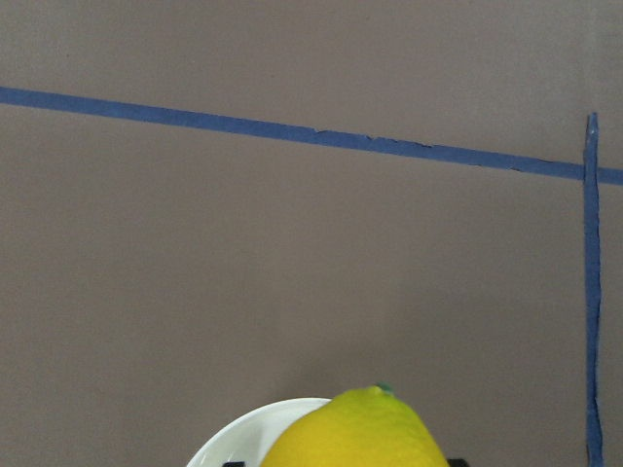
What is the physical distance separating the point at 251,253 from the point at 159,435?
104 millimetres

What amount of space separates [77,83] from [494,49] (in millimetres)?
250

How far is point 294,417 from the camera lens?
0.212 metres

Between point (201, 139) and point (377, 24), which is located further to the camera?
point (377, 24)

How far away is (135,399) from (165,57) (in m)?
0.191

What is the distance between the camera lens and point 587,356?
250 millimetres

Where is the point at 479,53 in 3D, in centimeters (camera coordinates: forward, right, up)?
(27.9, 10.4, 11.3)

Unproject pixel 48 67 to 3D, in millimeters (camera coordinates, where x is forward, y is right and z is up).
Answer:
(259, -151, 97)

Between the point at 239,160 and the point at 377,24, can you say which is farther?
the point at 377,24

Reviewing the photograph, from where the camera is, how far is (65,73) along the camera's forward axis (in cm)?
25.9

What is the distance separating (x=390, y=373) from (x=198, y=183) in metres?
0.148

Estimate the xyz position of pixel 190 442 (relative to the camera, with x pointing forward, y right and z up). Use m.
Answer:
(0.230, -0.062, -0.105)

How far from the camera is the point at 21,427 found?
226 mm

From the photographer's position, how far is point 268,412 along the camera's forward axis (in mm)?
212

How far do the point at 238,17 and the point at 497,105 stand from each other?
0.165m

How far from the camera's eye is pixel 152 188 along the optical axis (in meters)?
0.251

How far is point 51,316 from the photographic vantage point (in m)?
0.236

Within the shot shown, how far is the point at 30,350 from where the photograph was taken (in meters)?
0.232

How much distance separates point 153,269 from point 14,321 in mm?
75

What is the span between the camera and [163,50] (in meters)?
0.265
